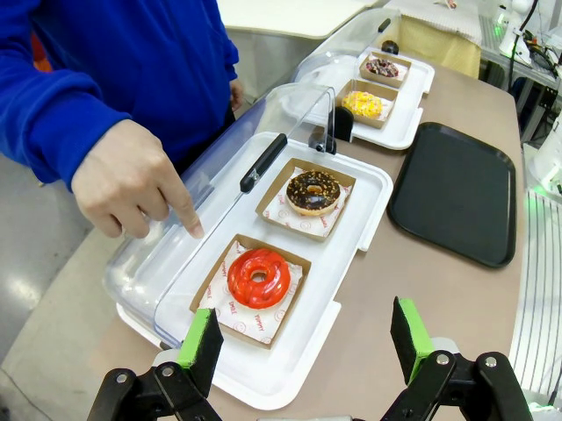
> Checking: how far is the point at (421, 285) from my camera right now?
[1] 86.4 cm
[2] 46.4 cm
2
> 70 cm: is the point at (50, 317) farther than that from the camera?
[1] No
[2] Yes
2
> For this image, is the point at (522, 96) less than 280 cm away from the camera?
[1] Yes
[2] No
1
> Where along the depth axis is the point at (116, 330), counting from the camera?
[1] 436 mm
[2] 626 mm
1
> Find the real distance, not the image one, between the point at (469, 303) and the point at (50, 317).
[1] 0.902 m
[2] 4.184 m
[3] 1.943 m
3
